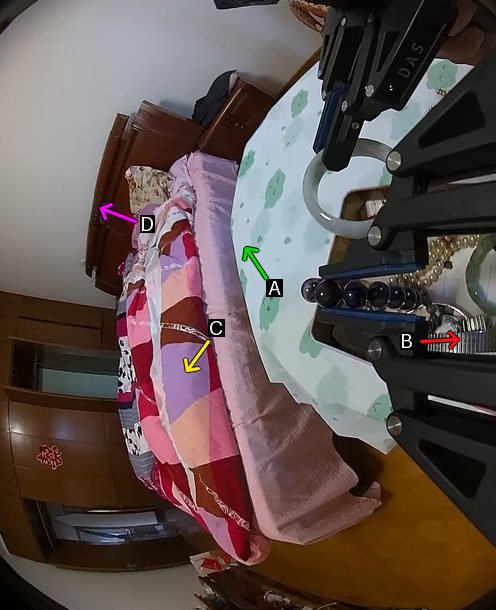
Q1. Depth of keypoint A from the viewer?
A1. The depth is 40.9 cm.

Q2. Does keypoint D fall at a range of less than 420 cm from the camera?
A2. Yep.

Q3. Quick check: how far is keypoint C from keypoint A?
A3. About 47.9 cm, straight-line.

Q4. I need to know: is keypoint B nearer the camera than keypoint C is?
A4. Yep.

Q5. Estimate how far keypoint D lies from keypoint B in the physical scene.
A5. 224.8 cm

